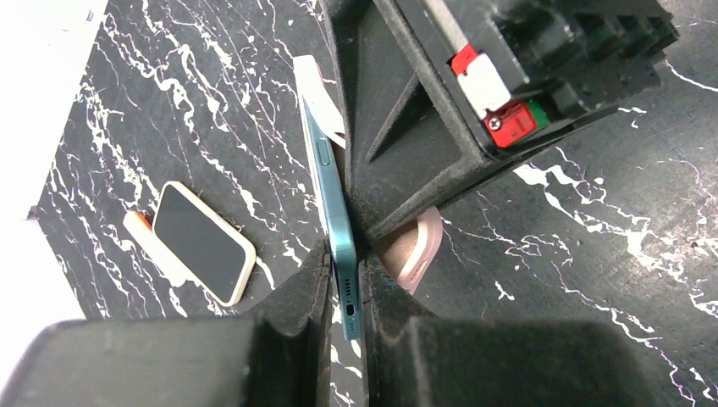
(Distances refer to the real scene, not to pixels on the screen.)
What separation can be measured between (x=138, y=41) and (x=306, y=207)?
1.049ft

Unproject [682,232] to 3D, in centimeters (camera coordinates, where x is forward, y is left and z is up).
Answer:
(19.8, -18.1, -1.4)

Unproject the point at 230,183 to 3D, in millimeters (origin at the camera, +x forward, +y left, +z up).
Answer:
(375, 125, 24)

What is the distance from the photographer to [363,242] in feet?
0.439

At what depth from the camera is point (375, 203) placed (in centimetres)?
12.3

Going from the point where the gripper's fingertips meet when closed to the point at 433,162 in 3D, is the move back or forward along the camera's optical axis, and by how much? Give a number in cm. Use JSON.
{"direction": "back", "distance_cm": 5.1}

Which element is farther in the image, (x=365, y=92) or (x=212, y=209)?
(x=212, y=209)

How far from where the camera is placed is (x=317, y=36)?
31.0 centimetres

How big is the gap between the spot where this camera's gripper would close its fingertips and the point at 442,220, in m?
0.135

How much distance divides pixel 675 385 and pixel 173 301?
18.13 inches

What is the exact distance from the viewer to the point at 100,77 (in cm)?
49.3

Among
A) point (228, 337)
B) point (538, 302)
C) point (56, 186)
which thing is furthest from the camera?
point (56, 186)

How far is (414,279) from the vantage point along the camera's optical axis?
0.129m

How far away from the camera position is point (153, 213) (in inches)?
17.64

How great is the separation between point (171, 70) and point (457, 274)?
378 mm

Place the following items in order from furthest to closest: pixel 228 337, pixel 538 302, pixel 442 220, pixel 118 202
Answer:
pixel 118 202, pixel 442 220, pixel 538 302, pixel 228 337

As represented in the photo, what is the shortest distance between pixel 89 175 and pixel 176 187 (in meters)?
0.224

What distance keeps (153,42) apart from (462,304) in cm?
44.0

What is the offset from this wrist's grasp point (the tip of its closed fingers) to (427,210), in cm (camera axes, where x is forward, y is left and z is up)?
(-3.5, -2.6, 1.7)

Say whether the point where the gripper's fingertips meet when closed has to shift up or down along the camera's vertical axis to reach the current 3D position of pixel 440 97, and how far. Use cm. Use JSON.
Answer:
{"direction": "up", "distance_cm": 3.9}

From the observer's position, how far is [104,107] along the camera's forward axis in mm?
491

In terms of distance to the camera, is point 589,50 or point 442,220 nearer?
point 589,50

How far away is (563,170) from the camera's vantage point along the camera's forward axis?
0.225m

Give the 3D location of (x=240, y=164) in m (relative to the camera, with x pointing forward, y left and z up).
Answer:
(0.367, 0.113, 0.043)

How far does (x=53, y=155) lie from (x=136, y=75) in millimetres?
261

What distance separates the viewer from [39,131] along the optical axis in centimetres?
55.8

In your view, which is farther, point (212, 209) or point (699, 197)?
point (212, 209)
